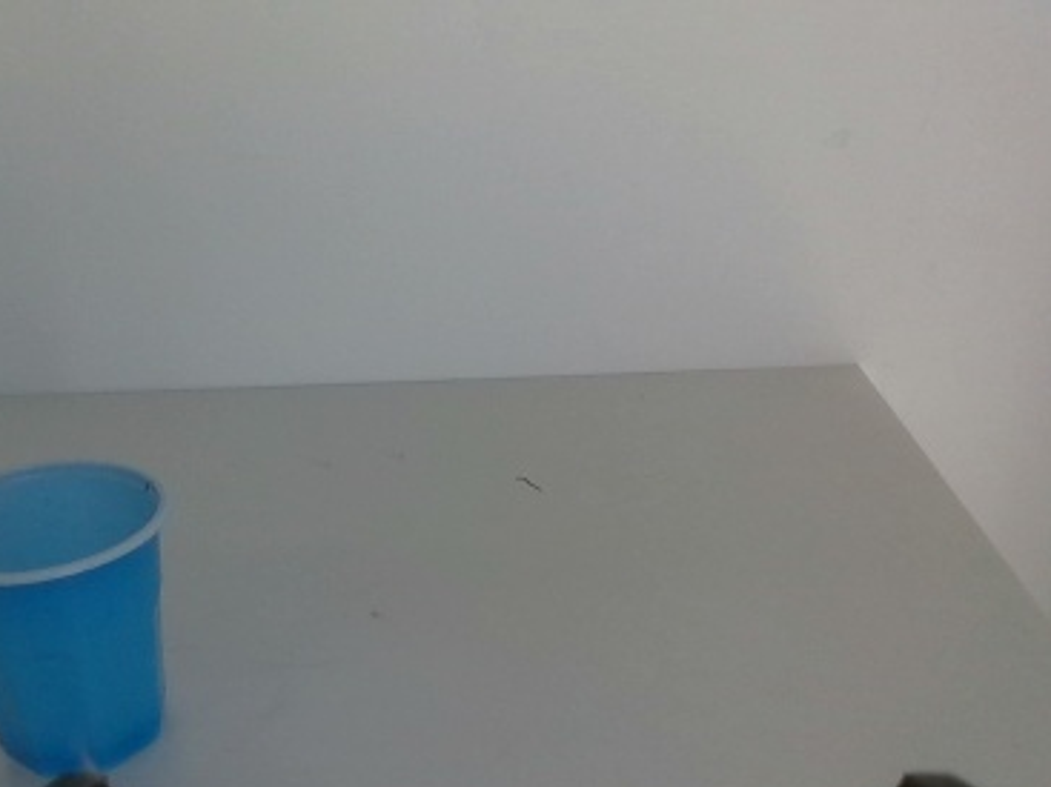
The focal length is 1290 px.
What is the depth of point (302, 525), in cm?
51.6
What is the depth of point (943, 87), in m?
0.576
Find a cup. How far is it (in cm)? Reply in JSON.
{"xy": [52, 619], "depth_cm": 35.0}
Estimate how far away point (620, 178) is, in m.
0.596
